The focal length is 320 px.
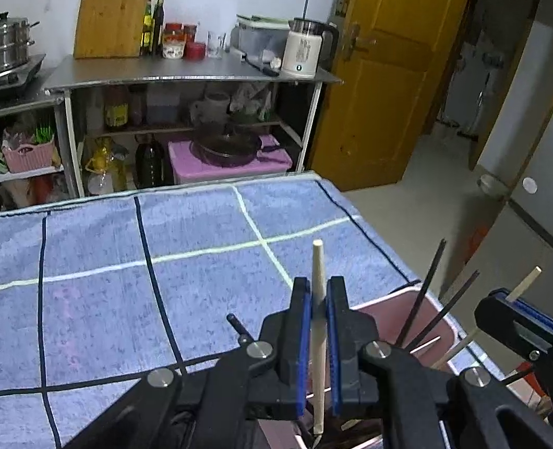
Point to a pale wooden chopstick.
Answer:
(319,263)

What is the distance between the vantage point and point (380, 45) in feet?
4.280

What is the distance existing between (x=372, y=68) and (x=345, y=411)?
62.88 inches

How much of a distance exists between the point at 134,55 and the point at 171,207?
105.4cm

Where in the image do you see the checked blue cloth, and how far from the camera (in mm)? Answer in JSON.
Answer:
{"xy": [112, 289], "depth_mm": 358}

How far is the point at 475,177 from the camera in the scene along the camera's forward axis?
2.483 meters

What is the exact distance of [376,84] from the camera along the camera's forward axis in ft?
4.777

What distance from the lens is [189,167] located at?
1.280 metres

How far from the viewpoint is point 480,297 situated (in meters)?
1.069

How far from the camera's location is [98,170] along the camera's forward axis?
124.6cm

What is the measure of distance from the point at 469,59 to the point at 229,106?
2.890 m

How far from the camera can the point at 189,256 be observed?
1.386 feet

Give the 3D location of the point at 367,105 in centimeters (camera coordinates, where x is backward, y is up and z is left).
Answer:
(-152.1, 61.2, -45.6)

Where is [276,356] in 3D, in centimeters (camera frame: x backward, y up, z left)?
(-8.1, -3.5, 0.1)

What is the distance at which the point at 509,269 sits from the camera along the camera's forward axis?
93.6 cm

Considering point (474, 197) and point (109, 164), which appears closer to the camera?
point (109, 164)

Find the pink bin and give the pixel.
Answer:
(431,315)

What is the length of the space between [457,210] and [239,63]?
1.703 meters

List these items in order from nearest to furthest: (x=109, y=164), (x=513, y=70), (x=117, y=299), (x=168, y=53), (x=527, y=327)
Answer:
1. (x=527, y=327)
2. (x=117, y=299)
3. (x=168, y=53)
4. (x=109, y=164)
5. (x=513, y=70)

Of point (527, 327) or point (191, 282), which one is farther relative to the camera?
point (191, 282)
